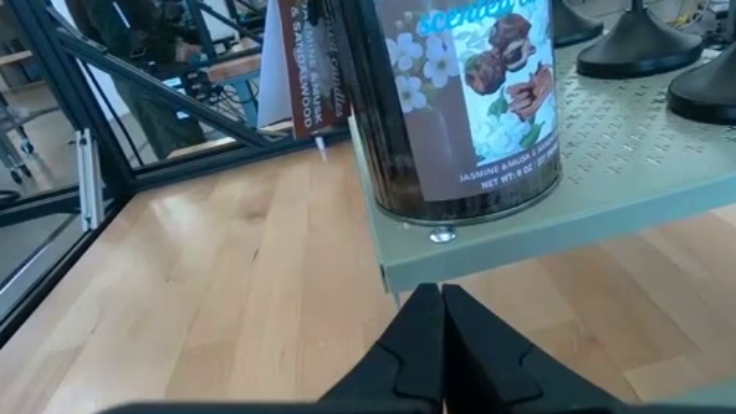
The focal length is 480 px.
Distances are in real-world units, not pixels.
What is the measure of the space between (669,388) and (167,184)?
70.6 cm

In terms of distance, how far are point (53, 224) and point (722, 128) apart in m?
0.796

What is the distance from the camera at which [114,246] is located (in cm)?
58.8

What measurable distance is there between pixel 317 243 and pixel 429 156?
12.74 inches

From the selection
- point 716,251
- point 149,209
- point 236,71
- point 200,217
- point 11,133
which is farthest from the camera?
point 11,133

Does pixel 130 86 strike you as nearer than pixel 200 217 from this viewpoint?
No

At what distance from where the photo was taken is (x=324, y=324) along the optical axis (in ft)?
1.168

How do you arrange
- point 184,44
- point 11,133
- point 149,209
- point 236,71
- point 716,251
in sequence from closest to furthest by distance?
point 716,251 < point 149,209 < point 236,71 < point 184,44 < point 11,133

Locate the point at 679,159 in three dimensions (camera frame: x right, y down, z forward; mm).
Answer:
(116, -18, 170)

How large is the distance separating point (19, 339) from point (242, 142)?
0.380 meters

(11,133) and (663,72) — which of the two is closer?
(663,72)

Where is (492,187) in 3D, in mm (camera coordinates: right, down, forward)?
(42, -6, 159)

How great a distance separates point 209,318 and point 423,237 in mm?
294

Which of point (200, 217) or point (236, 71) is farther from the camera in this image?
point (236, 71)

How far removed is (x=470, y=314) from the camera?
8.5cm

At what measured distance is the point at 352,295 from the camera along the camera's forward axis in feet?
1.249

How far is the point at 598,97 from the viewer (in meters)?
0.248

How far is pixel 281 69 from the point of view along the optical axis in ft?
0.572

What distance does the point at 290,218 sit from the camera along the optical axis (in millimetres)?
535

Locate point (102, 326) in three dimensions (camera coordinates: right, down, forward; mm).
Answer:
(-235, 106, 434)

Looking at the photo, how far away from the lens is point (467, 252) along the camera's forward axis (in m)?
0.155

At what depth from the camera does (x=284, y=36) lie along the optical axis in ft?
0.551

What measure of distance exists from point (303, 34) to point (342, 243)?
30.2cm
